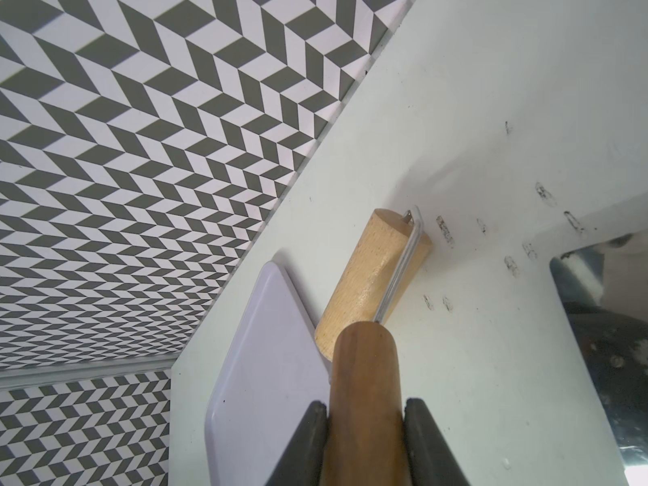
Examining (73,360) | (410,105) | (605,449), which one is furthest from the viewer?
(73,360)

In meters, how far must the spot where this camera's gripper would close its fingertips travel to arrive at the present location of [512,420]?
0.089

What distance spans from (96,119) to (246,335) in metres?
0.258

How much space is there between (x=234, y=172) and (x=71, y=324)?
1.426ft

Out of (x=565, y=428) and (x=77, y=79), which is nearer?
(x=565, y=428)

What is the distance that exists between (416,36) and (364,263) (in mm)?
178

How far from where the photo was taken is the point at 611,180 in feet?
0.355

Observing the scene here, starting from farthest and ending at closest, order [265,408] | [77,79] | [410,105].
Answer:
[265,408] > [77,79] > [410,105]

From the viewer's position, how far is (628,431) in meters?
0.088

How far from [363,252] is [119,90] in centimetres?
24.1

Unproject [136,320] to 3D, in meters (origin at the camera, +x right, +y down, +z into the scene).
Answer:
(-0.355, 0.140, 0.538)

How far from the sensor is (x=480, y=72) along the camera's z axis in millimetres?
163

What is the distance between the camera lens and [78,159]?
274mm

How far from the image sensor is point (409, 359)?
6.67 inches

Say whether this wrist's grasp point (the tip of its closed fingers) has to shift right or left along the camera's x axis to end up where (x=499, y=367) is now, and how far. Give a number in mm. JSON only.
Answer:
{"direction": "right", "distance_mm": 78}

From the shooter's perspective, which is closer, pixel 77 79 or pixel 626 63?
pixel 626 63

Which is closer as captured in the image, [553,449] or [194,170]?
[553,449]

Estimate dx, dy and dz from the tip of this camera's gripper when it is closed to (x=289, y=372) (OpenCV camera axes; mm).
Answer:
(-44, 67, 179)

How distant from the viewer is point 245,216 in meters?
0.380

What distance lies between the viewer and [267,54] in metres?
0.242

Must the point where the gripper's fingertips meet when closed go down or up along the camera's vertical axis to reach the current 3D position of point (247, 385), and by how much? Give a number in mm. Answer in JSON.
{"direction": "down", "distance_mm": 111}

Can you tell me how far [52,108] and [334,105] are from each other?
0.237m

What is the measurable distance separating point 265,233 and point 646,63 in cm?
33.3

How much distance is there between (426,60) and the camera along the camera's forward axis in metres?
0.199

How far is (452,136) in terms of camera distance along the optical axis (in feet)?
0.560

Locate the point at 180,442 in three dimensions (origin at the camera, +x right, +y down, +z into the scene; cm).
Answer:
(-29.2, 38.2, 56.4)

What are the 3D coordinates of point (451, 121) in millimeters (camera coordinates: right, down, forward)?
(83, -73, 173)
